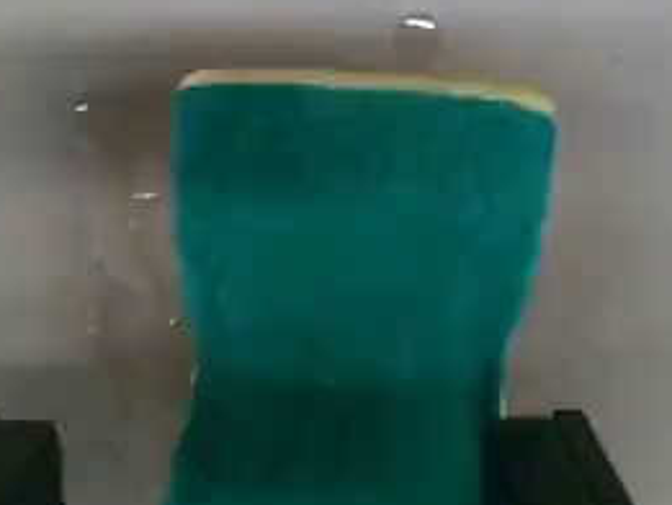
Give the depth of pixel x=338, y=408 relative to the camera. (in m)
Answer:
The range from the camera to pixel x=338, y=408 is 0.183 metres.
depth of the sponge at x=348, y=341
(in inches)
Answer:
The distance between the lens and the sponge at x=348, y=341 is 7.0 inches.
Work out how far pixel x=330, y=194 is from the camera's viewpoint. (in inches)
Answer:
Relative to the camera, pixel x=330, y=194 sits at a depth of 6.8 inches.
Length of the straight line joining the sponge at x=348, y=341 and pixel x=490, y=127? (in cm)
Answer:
The segment joining the sponge at x=348, y=341 and pixel x=490, y=127 has a length of 4.5 centimetres.
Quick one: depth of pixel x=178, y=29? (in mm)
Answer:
The depth of pixel x=178, y=29 is 199 millimetres.
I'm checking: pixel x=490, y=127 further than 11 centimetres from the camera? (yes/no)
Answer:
Yes.
